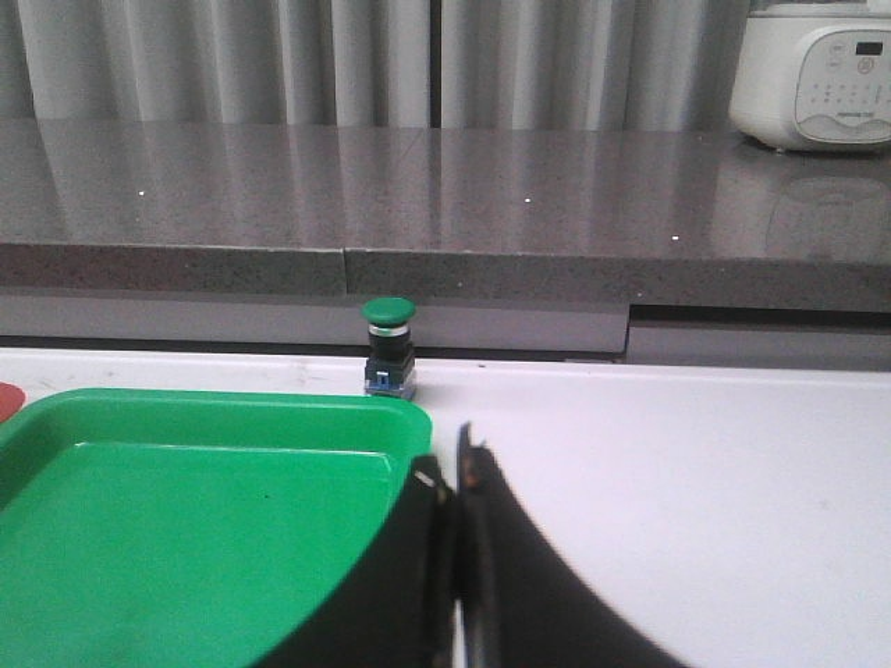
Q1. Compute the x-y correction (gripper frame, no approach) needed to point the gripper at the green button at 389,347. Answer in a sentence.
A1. The alignment correction needed for the green button at 389,347 in the gripper frame is 42 mm left and 116 mm down.

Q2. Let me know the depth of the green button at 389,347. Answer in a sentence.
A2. The range from the camera to the green button at 389,347 is 477 mm.

